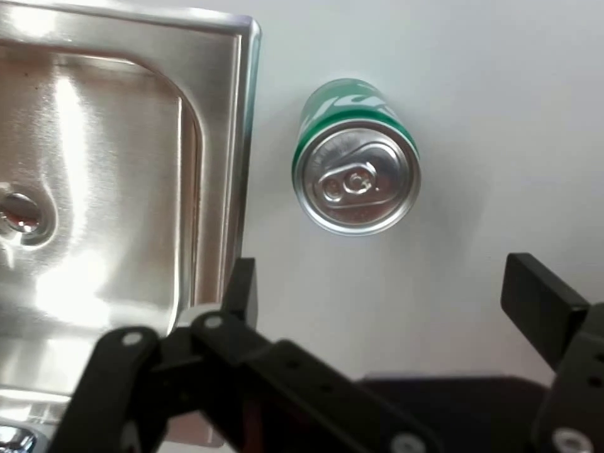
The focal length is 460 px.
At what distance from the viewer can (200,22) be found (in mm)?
269

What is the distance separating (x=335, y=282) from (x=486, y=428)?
33.3 cm

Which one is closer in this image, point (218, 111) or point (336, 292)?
point (218, 111)

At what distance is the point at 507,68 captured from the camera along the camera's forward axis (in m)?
0.335

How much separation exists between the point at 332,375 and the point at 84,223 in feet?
1.395

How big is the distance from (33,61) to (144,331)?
14.80 inches

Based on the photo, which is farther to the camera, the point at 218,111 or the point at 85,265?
the point at 85,265

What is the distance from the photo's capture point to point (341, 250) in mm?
401

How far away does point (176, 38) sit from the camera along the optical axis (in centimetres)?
27.3

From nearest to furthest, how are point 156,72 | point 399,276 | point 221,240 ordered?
point 156,72, point 221,240, point 399,276

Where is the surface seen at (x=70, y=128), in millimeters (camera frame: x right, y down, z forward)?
(-208, -88, 411)

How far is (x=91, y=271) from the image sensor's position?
0.475 m

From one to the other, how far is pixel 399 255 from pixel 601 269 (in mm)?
174

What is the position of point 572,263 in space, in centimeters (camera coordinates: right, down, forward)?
(23.3, 3.2, 40.4)

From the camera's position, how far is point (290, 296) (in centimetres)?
43.1

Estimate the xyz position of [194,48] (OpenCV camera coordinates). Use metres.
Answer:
(-0.064, -0.107, 0.275)

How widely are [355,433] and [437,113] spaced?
316mm

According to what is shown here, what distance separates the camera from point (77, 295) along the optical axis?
487 mm

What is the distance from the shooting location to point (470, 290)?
0.421 m

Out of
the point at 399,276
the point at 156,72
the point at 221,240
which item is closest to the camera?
the point at 156,72

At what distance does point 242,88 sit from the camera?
0.285 meters

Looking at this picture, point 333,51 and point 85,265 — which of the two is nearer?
point 333,51

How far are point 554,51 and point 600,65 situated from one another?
0.117 feet
